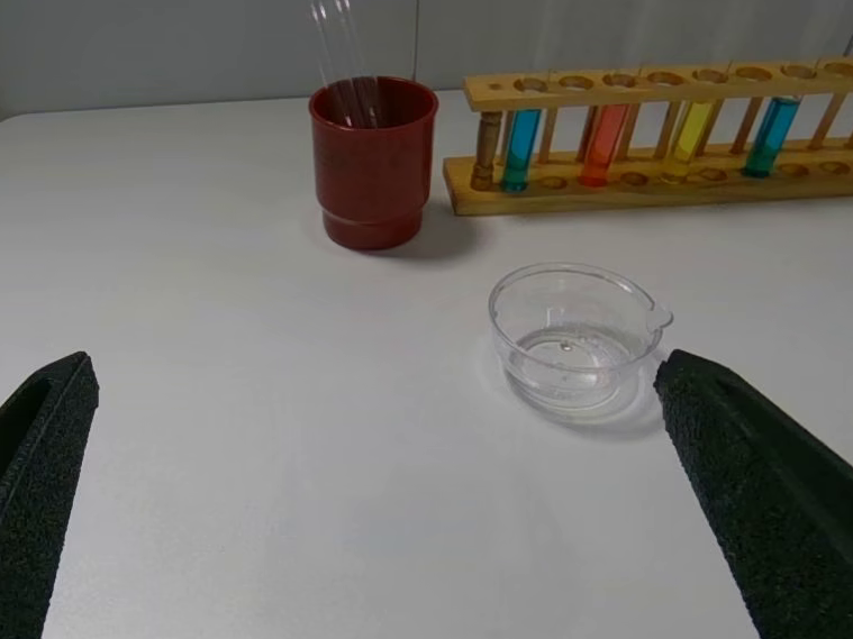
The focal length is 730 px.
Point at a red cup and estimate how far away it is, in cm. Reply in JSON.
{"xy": [370, 161], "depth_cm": 44.2}
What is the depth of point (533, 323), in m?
0.420
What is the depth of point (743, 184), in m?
0.494
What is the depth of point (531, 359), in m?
0.389
